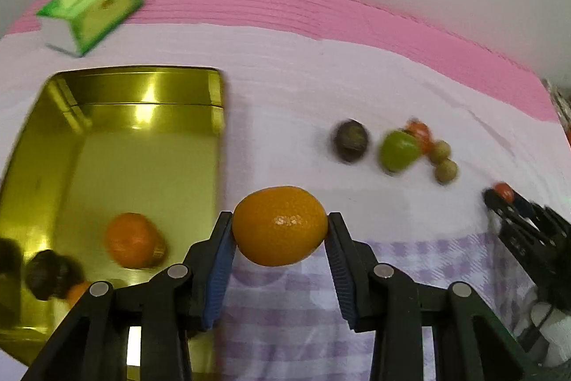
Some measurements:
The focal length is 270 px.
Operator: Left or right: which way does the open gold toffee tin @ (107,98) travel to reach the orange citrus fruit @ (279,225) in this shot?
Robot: Right.
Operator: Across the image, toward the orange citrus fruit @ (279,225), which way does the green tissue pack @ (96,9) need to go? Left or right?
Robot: Right.
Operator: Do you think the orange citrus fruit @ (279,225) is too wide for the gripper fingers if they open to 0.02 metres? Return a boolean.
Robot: True
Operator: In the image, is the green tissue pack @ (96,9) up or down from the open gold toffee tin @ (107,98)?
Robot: Up.
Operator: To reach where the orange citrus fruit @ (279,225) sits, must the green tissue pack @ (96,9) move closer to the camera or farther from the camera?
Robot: Closer.
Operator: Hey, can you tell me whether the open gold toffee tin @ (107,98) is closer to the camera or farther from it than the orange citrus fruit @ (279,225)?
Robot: Farther.
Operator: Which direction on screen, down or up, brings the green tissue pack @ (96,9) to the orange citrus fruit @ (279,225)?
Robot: Down.
